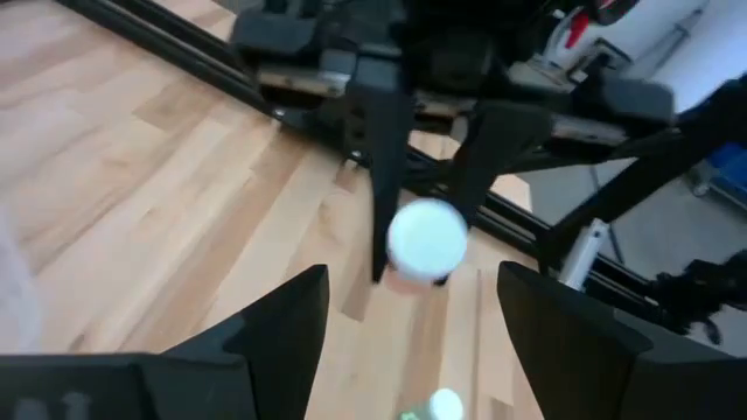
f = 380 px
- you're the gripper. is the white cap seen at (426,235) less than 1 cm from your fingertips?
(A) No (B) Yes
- A
